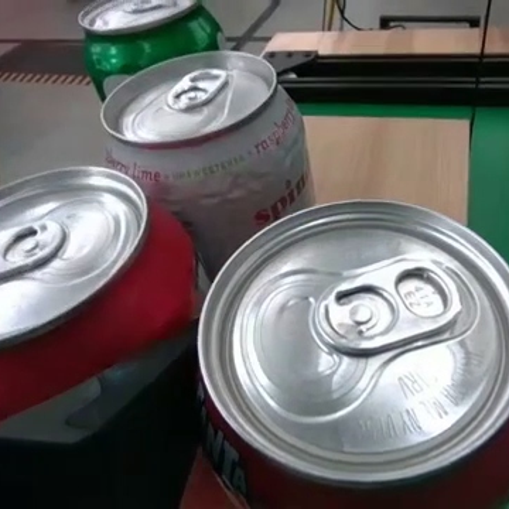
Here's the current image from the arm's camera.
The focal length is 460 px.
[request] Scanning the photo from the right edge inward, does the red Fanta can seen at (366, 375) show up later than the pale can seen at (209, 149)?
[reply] no
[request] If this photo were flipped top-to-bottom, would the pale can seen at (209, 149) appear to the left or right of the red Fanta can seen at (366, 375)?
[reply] left
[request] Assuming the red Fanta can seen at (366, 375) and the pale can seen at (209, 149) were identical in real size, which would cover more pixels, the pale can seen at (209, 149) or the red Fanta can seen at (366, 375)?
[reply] the red Fanta can
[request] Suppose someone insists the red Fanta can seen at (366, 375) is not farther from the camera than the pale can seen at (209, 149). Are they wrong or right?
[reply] right
